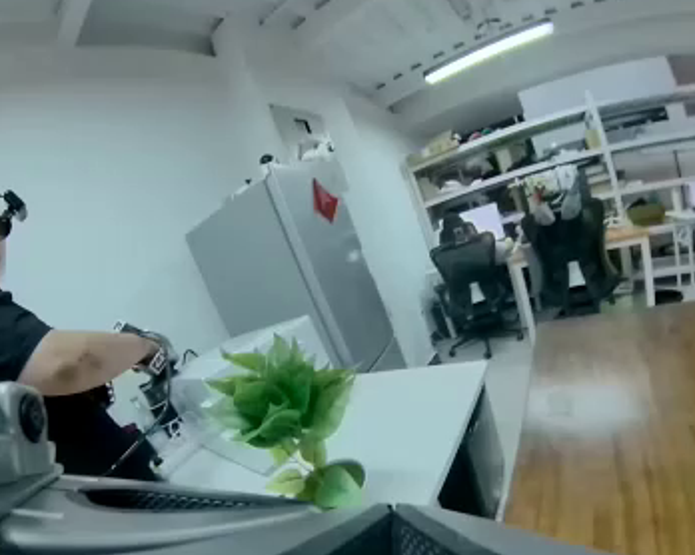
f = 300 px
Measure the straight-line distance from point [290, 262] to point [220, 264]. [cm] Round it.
34 centimetres
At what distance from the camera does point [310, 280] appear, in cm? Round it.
107 centimetres
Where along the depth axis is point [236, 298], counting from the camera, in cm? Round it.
123 centimetres
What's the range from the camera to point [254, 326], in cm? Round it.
123 centimetres
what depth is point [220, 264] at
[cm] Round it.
122 centimetres
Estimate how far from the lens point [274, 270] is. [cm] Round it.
112 centimetres
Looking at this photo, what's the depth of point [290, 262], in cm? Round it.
108 centimetres
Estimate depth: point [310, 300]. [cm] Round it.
108 centimetres
